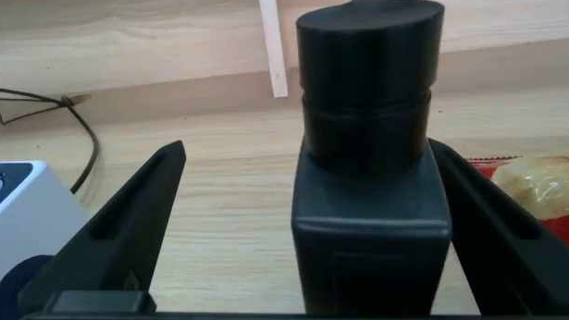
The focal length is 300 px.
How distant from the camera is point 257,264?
0.180 metres

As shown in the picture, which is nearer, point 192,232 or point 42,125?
point 192,232

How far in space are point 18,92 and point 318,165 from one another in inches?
22.64

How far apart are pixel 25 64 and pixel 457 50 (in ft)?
2.121

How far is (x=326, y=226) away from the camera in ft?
0.214

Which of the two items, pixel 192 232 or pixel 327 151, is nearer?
pixel 327 151

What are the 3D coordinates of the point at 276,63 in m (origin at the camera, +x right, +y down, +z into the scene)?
(-0.010, -0.111, 0.348)

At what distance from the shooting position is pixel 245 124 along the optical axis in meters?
0.330

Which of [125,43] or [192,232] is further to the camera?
[125,43]

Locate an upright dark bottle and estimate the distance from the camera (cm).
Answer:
(371, 208), 6.6 cm

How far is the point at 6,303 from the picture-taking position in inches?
5.79

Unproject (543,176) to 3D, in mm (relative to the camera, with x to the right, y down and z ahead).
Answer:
(112, 7, 131)

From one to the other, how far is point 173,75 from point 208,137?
20.6cm

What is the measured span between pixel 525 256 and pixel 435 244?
27mm

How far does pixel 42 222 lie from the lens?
168 mm

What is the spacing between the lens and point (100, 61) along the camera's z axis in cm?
46.2

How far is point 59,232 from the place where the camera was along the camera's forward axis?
17.8 cm

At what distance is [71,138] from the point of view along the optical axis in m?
0.362
